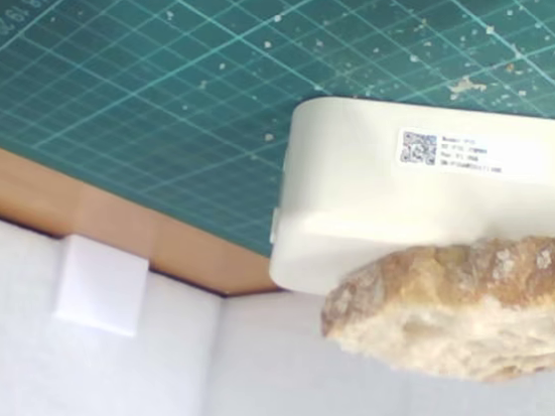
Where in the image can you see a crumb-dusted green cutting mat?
(214,18)

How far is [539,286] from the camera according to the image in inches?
11.41

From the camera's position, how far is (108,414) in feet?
2.020

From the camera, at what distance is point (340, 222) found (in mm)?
331

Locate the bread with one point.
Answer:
(527, 308)

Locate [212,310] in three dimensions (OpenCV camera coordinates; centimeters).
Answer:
(-6.3, 10.0, 71.8)

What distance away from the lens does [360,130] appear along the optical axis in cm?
34.2

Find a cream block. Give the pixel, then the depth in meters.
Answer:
(434, 177), 0.337 meters

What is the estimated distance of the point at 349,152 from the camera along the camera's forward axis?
33.9cm

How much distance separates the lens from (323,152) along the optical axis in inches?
13.40

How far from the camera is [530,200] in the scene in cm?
33.5

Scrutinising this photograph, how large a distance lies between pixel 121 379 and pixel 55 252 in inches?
4.94

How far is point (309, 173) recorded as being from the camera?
1.114ft

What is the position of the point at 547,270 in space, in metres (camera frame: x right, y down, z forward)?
(0.100, 0.024, 0.290)
